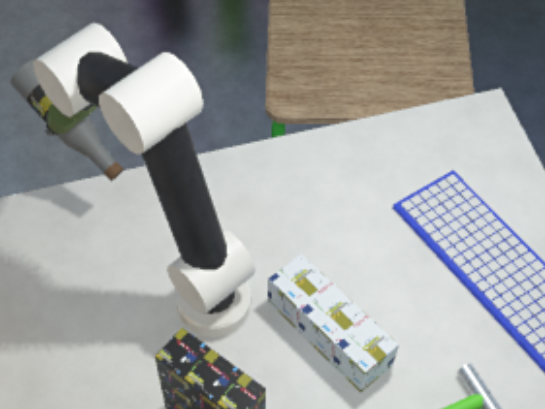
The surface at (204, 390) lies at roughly 1.19 metres from the camera.
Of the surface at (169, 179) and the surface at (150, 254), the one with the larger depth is the surface at (150, 254).
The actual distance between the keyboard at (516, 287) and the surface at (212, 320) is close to 0.49 metres.
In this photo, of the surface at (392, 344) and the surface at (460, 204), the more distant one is the surface at (460, 204).
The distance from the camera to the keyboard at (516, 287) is 1.50 metres.
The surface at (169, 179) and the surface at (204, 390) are 0.29 metres apart.
